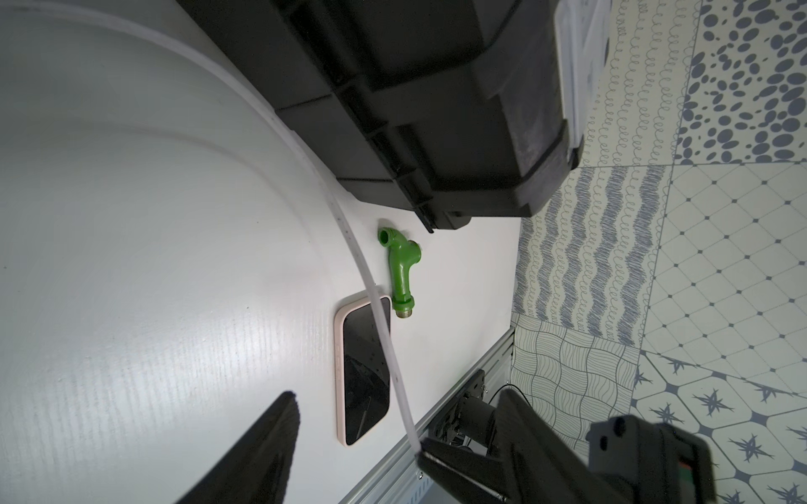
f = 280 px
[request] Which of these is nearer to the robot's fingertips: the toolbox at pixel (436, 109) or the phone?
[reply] toolbox
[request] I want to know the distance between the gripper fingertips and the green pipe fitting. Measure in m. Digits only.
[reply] 0.225
